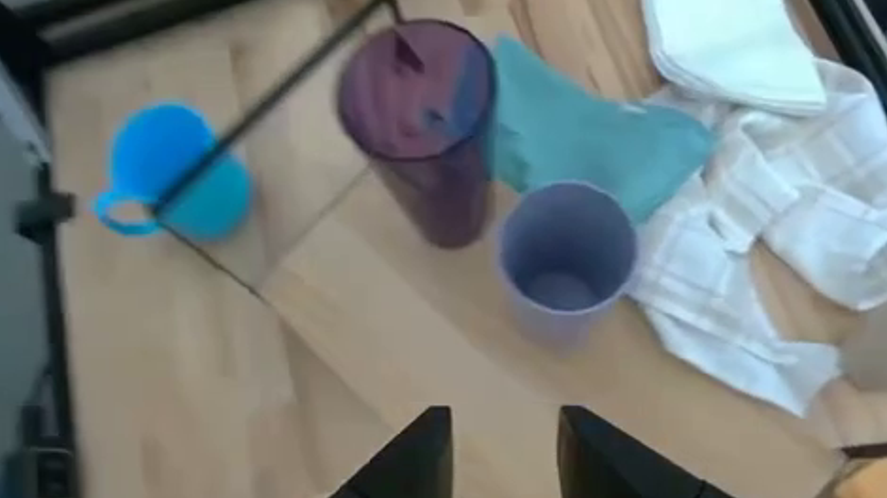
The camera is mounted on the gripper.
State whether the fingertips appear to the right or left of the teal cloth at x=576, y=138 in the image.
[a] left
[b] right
[a] left
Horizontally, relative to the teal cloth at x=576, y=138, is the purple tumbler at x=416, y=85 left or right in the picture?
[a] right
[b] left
[b] left
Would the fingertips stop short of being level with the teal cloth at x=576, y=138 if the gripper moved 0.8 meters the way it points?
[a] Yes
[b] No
[b] No
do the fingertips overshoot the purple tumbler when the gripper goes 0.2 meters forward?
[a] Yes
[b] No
[b] No
